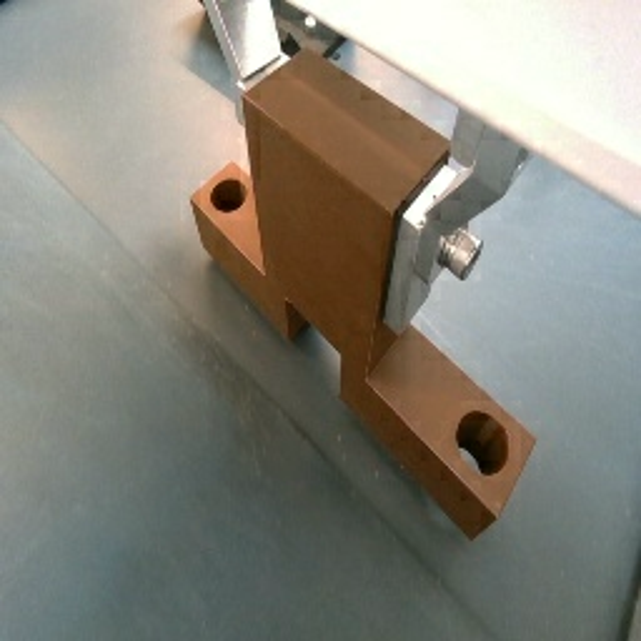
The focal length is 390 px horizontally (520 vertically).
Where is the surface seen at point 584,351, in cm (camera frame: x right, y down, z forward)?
(14.7, 1.3, 20.9)

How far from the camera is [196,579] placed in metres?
0.112

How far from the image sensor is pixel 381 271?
0.387 ft

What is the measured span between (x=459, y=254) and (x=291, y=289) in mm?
80

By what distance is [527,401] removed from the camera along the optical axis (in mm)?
199

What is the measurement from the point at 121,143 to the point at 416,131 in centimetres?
23.7

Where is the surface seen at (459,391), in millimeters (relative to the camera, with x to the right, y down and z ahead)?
(60, 22, 159)

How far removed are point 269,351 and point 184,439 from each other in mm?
71

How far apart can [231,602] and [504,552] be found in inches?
4.92

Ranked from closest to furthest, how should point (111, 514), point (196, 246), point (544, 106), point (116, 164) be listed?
1. point (544, 106)
2. point (111, 514)
3. point (196, 246)
4. point (116, 164)

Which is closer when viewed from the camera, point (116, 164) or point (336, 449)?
point (336, 449)

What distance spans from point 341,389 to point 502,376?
0.290 ft

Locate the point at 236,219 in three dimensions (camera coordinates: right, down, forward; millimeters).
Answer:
(-40, -39, 202)

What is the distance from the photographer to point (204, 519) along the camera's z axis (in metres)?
0.128

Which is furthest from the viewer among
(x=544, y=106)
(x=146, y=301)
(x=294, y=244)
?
(x=146, y=301)

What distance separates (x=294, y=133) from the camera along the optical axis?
0.118 meters

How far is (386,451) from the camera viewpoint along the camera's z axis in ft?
0.624

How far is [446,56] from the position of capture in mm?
69

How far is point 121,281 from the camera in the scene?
0.669 ft

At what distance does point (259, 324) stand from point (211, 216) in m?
0.050

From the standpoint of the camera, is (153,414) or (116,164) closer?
(153,414)

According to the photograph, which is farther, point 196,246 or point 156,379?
point 196,246

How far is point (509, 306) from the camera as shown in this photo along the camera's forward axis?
221mm
